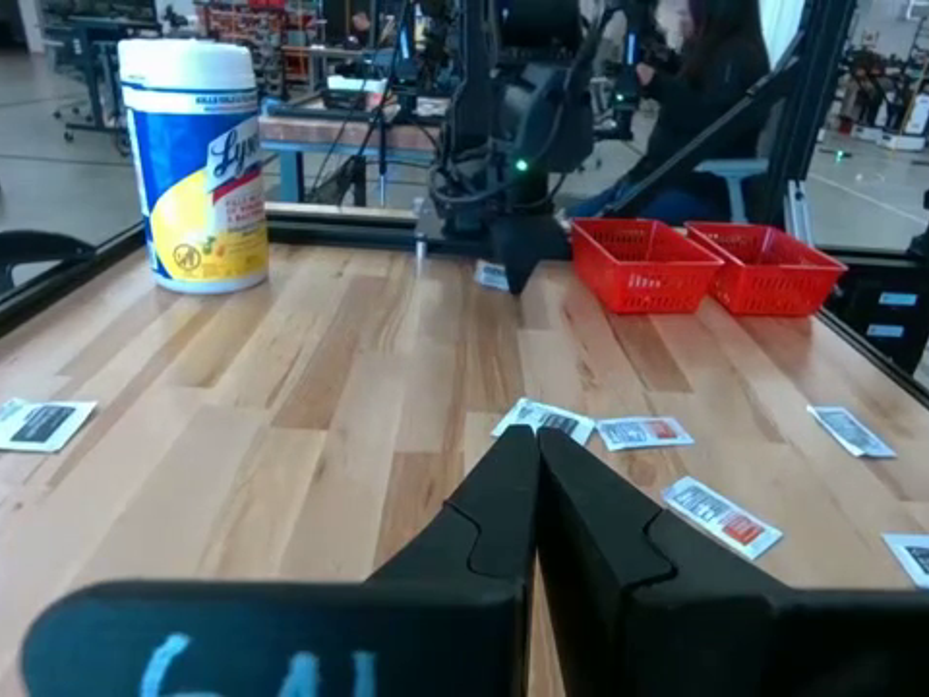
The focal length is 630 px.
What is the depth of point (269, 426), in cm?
40.7
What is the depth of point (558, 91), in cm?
45.7
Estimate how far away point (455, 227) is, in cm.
73.0
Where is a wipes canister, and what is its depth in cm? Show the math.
Position in the image: (186, 78)
Edges: (185, 40), (205, 291)
Size in the image = sqrt((205 - 185)**2 + (291 - 40)**2) = 252 px
True size ~ 21.0 cm
Depth = focal length * true size / size in the image = 630 * 21.0 / 252 = 52.5 cm
